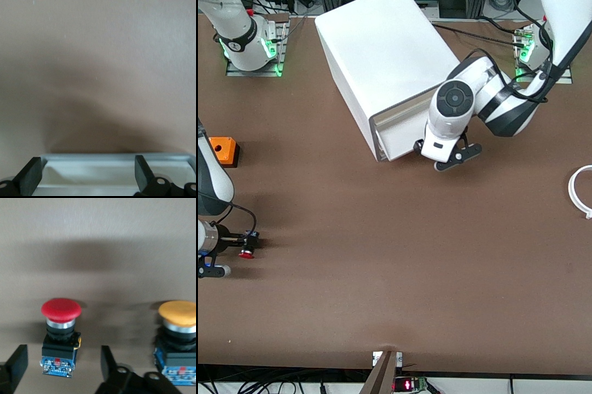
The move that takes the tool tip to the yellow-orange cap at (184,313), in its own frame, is 10.9 cm right, 4.3 cm up and 1.2 cm back.
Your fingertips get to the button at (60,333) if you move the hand 0.5 cm left, 2.0 cm up and 0.0 cm forward.
